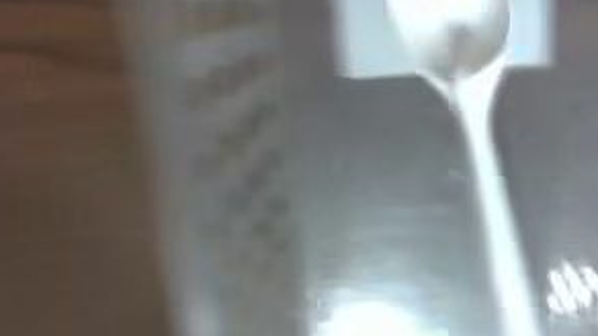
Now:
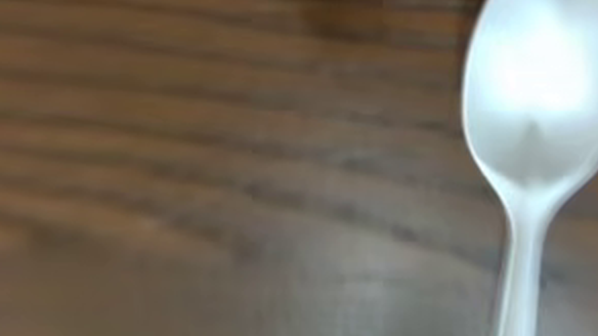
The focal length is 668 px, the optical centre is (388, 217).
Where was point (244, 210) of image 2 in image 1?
out of view
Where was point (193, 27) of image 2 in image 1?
out of view
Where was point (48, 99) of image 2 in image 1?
out of view
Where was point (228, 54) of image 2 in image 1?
out of view
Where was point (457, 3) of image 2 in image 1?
out of view
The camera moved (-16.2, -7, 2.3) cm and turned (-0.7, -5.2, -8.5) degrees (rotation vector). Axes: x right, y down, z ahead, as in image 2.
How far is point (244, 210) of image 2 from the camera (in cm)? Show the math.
Same point in image 1: out of view, so can't triangulate
Estimated depth: about 18.5 cm
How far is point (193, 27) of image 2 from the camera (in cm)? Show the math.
Same point in image 1: out of view, so can't triangulate
Estimated depth: about 16.9 cm
